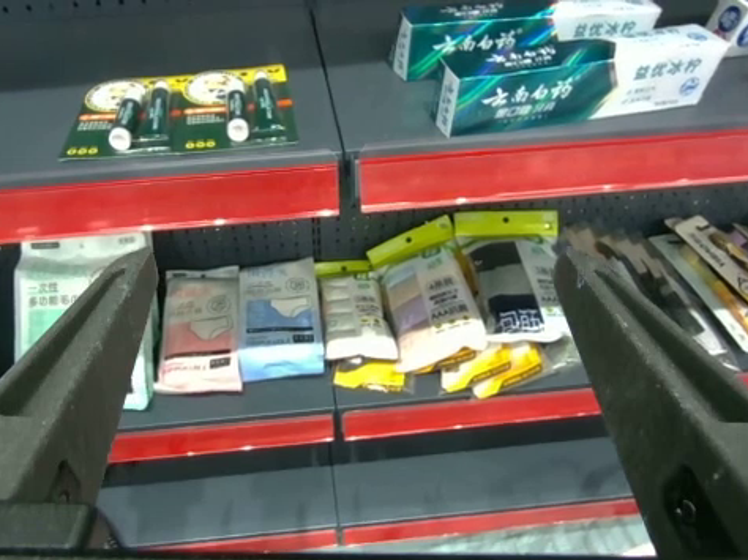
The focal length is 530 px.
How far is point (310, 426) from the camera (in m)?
0.70
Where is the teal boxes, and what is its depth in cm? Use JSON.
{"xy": [535, 63], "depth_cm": 37.6}
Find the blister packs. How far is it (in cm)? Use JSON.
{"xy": [180, 109], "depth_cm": 43.5}
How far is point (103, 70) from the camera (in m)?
0.49
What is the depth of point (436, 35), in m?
0.43
